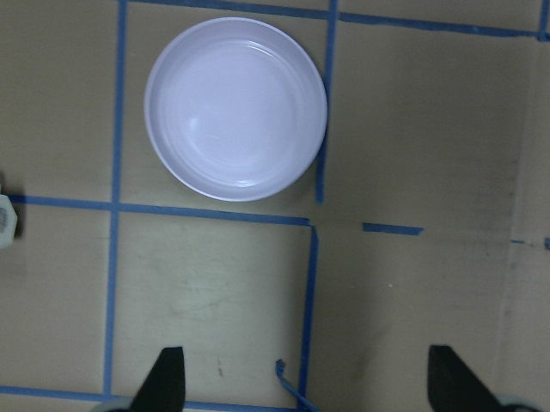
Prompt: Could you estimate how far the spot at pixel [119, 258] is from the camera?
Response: Depth: 0.480 m.

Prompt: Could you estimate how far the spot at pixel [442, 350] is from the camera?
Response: Depth: 0.141 m.

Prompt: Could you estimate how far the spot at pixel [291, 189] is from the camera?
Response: Depth: 0.476 m.

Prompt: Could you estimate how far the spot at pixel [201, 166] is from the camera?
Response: Depth: 0.465 m.

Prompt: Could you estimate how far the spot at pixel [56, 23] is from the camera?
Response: Depth: 0.453 m.

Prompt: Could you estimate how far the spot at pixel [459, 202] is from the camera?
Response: Depth: 0.481 m.

